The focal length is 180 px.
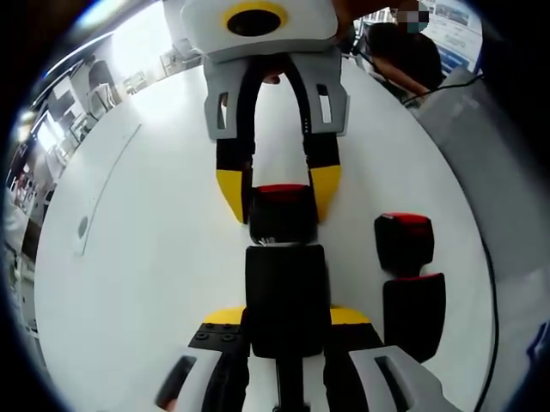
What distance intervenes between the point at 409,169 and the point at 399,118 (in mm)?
137

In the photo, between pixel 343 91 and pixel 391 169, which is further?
pixel 391 169

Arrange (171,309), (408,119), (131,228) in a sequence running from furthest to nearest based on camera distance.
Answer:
(408,119) → (131,228) → (171,309)

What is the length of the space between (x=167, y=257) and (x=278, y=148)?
163mm

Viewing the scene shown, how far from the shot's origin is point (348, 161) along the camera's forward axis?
185 millimetres

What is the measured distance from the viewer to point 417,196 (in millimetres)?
165

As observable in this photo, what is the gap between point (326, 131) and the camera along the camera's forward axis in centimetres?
10.9

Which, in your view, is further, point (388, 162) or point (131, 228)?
point (388, 162)

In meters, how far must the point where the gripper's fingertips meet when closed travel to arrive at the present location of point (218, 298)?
0.055

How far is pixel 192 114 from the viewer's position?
9.74 inches

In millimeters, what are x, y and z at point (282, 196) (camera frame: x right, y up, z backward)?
(-1, 18, -137)

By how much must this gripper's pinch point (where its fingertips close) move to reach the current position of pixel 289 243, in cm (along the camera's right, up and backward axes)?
(0.0, 4.1, -1.9)

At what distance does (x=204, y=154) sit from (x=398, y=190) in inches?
8.95

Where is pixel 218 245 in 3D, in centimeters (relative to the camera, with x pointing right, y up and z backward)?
(-5.5, -2.2, -14.6)

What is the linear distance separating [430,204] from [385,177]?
0.066 metres

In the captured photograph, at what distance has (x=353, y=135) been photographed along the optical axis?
0.208 m

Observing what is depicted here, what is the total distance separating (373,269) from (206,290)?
0.448 ft

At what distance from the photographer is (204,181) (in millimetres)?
177

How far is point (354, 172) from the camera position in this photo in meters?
0.178

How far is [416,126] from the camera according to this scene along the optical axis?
0.234 metres

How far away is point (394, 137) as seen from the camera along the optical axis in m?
0.211

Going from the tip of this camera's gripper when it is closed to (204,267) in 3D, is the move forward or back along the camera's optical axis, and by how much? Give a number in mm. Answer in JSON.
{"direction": "forward", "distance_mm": 22}

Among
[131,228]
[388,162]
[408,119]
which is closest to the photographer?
[131,228]

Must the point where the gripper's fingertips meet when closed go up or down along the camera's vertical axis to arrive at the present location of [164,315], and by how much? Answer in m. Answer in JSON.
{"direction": "down", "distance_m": 0.025}

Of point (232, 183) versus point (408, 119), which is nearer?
point (232, 183)

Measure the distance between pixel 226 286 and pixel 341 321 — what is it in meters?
0.091

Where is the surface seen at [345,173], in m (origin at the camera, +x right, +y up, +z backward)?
(0.063, 0.047, -0.177)
